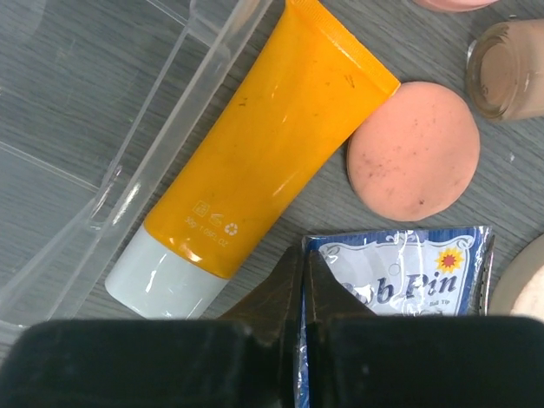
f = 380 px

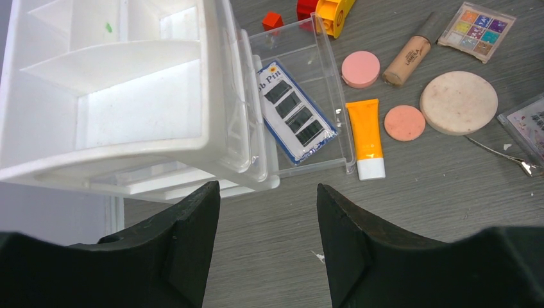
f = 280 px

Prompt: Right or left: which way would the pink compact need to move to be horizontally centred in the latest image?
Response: left

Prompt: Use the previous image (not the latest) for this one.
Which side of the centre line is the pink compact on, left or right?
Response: right

